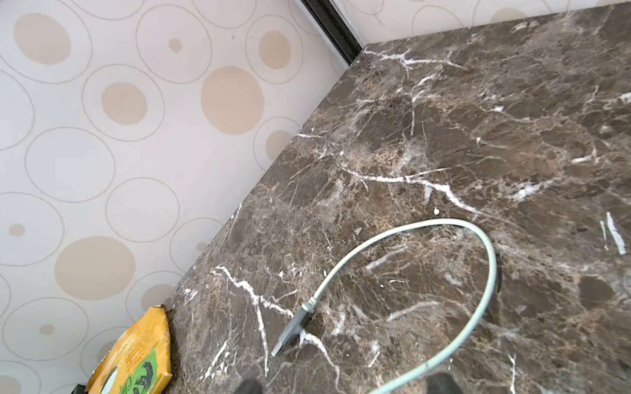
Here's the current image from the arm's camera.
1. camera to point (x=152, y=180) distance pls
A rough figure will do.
58 cm
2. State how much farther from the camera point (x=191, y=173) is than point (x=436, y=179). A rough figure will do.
31 cm
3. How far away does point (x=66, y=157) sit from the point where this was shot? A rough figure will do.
53 cm
